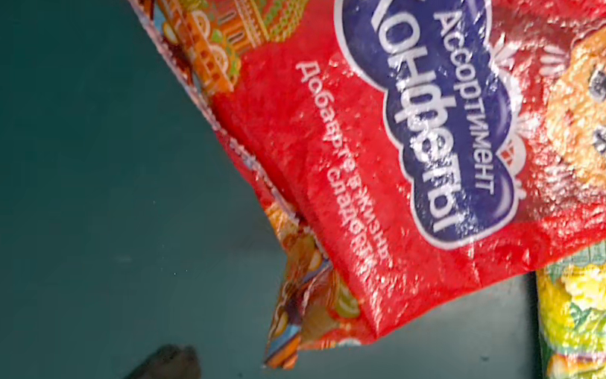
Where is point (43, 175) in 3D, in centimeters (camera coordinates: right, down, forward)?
(-10.7, -0.9, 25.7)

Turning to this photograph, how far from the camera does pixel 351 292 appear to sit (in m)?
0.203

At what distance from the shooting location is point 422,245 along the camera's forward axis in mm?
198

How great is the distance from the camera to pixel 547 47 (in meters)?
0.165

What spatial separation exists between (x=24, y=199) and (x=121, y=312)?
63mm

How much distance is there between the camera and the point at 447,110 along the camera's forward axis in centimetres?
17.8

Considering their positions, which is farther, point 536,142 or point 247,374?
point 247,374

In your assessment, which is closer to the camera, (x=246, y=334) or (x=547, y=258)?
(x=547, y=258)

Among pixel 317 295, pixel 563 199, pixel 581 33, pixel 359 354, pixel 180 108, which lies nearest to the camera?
pixel 581 33

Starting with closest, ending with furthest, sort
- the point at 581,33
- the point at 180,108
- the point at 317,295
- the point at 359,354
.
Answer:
the point at 581,33 < the point at 317,295 < the point at 180,108 < the point at 359,354

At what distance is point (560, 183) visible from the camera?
184 millimetres

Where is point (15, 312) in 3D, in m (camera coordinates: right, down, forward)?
(-0.122, 0.047, 0.278)

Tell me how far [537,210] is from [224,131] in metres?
0.126

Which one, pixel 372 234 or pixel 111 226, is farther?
pixel 111 226

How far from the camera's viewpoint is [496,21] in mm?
165

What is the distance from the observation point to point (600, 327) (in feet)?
0.750

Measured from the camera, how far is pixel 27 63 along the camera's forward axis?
0.242 metres

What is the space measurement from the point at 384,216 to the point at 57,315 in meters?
0.165

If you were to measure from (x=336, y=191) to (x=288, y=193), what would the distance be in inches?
0.97

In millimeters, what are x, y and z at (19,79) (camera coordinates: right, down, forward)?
(-114, -46, 245)

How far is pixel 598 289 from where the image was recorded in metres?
0.224

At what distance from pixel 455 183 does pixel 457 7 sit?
6.4 cm

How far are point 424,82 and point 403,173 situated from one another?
34mm
